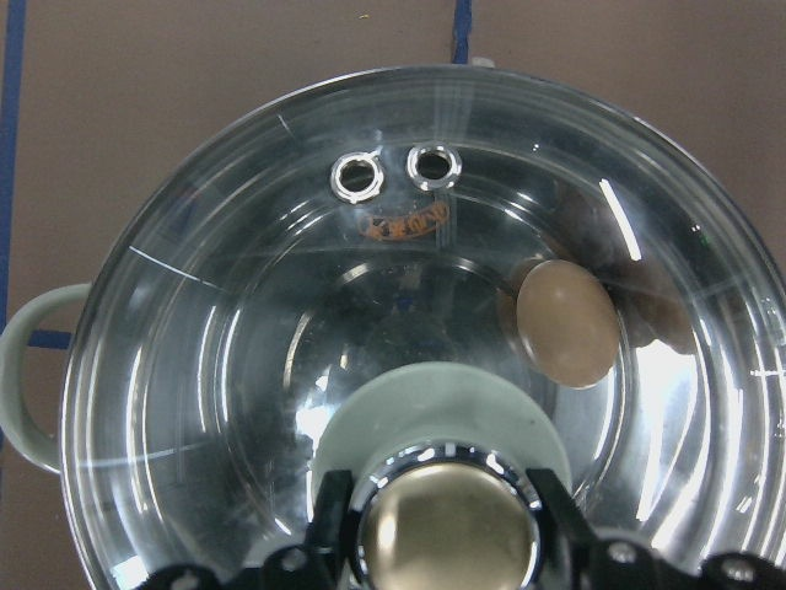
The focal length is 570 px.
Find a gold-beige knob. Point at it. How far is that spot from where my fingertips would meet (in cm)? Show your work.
Where the fingertips would meet: at (438, 504), depth ≈ 16.0 cm
Gold-beige knob: at (445, 529), depth ≈ 12.9 cm
Ahead = object depth - fingertip depth = 12.9 - 16.0 = -3.1 cm
Right of the fingertips ≈ -0.1 cm
Down from the fingertips ≈ -0.6 cm
Distance = √(ahead² + right² + down²) = √((-3.1)² + (-0.1)² + (-0.6)²) = 3.2 cm
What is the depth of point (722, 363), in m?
0.205
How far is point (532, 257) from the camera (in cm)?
26.8
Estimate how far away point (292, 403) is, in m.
0.282
